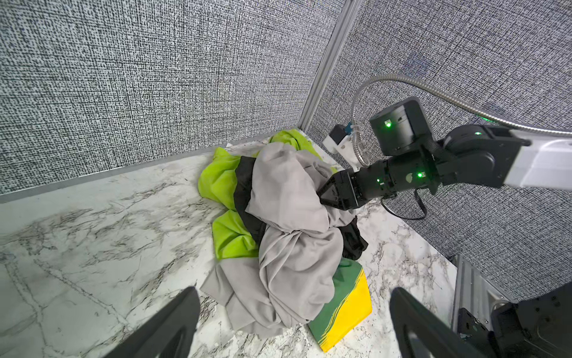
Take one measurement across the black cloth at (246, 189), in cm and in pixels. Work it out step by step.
Real size ≈ 16.7 cm
Endpoints: (241, 157), (254, 241)
Size in the image = √((254 − 241)² + (241 − 157)²) = 85 px
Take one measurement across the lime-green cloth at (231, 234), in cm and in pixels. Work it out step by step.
Real size ≈ 7.2 cm
Endpoints: (213, 236), (249, 233)
Size in the image = √((249 − 213)² + (236 − 233)²) = 36 px
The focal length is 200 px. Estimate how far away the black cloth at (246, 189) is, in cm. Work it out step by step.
Distance = focal length × real size ÷ size in the image = 200 × 16.7 ÷ 85 = 39.3 cm
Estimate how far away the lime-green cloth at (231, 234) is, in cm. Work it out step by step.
Distance = focal length × real size ÷ size in the image = 200 × 7.2 ÷ 36 = 40.0 cm
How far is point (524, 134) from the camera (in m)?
0.24
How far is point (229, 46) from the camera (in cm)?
47.5
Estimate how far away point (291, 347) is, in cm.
32.7
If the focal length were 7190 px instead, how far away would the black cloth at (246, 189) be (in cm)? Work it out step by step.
Distance = focal length × real size ÷ size in the image = 7190 × 16.7 ÷ 85 = 1412.6 cm
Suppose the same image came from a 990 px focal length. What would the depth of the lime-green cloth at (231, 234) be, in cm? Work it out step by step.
Distance = focal length × real size ÷ size in the image = 990 × 7.2 ÷ 36 = 198.0 cm
